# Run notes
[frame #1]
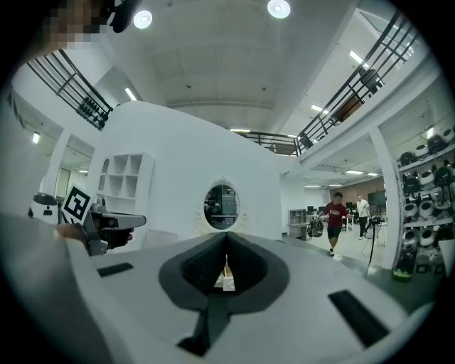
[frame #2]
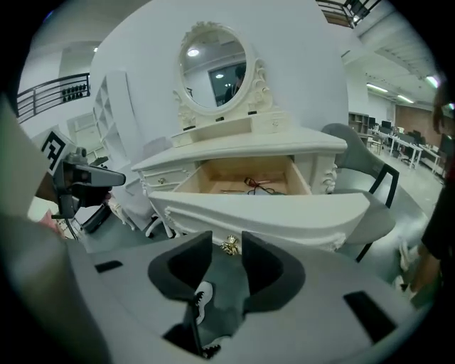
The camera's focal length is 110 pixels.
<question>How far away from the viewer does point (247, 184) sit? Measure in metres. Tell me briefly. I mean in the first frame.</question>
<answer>1.42m, roughly.</answer>
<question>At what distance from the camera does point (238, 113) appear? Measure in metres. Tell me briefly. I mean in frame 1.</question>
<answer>Around 4.97m.</answer>
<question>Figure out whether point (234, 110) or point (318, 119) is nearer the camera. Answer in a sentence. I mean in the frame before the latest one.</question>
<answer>Point (318, 119) is the nearer one.</answer>
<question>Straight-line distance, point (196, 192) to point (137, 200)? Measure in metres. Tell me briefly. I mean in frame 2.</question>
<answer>About 0.90m apart.</answer>
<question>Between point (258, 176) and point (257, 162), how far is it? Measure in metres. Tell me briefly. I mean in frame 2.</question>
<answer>roughly 0.06m</answer>
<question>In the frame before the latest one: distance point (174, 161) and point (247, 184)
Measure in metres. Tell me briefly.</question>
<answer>Just about 1.10m.</answer>
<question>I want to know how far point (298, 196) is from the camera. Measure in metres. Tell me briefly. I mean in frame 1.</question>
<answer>4.23m.</answer>
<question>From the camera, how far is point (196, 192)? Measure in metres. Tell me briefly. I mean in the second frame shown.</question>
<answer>About 0.35m.</answer>
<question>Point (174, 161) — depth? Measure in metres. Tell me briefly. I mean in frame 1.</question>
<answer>Roughly 1.48m.</answer>
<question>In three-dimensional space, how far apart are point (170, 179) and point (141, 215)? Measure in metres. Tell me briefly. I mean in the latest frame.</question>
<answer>Roughly 0.53m in a straight line.</answer>
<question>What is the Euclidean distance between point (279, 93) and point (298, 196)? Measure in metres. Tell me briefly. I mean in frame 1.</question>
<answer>Somewhere around 4.59m.</answer>
